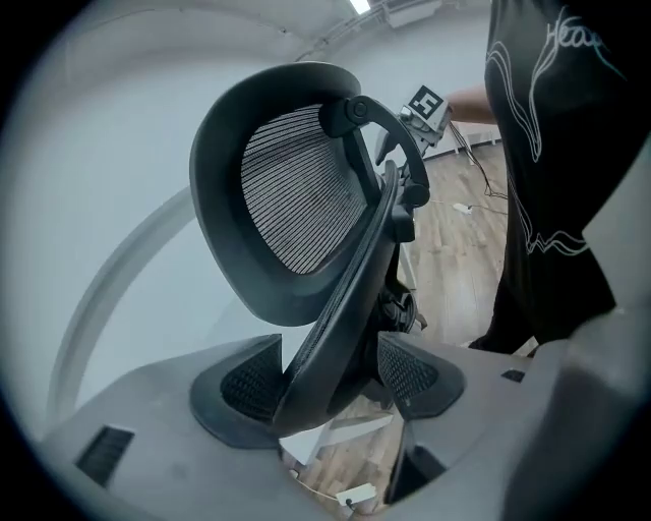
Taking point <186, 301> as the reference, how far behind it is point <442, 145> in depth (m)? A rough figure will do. 1.59
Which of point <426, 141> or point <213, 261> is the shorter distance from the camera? point <426, 141>
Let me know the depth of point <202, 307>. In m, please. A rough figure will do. 0.78
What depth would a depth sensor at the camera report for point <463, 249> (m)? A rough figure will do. 1.02
